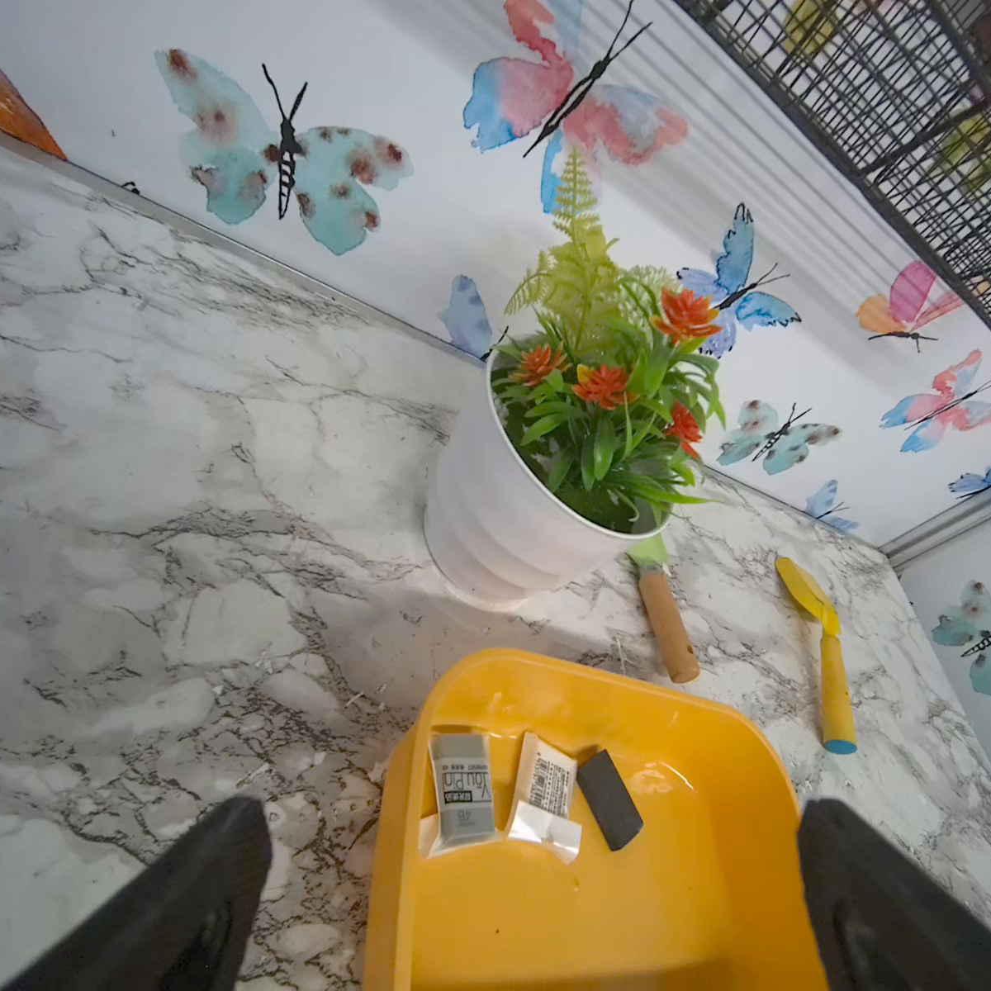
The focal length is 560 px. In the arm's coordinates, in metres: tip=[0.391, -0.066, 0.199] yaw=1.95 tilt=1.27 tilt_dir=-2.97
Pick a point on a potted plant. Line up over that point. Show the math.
Potted plant: at (567, 462)
Where the gripper would land: (256, 942)
Gap right in the image: about 0.064 m
Gap up in the image: about 0.175 m
Image right, in the arm's axes = (cos(yaw), sin(yaw)) = (cos(1.95), sin(1.95)) = (-0.370, 0.929)
Image up, in the arm's axes = (-sin(yaw), cos(yaw)) = (-0.929, -0.370)
Move = gap right * image right + gap up * image up = 0.064 * (-0.370, 0.929) + 0.175 * (-0.929, -0.370) = (-0.186, -0.005) m
New position = tip + move = (0.391, -0.066) + (-0.186, -0.005) = (0.205, -0.071) m
Distance to move = sqrt((-0.186)^2 + (-0.005)^2) = 0.186 m
Lined up before moving (within 0.02 m)? 0.186 >= 0.02, so no
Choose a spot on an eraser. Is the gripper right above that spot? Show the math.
Eraser: at (600, 782)
Where the gripper would land: (256, 942)
Gap right in the image: about 0.165 m
Gap up in the image: about 0.080 m
Image right, in the arm's axes = (cos(yaw), sin(yaw)) = (cos(1.95), sin(1.95)) = (-0.370, 0.929)
Image up, in the arm's axes = (-sin(yaw), cos(yaw)) = (-0.929, -0.370)
Move = gap right * image right + gap up * image up = 0.165 * (-0.370, 0.929) + 0.080 * (-0.929, -0.370) = (-0.135, 0.124) m
New position = tip + move = (0.391, -0.066) + (-0.135, 0.124) = (0.256, 0.058) m
Distance to move = sqrt((-0.135)^2 + 0.124^2) = 0.183 m
Lined up (within 0.02 m)? 0.183 >= 0.02, so no
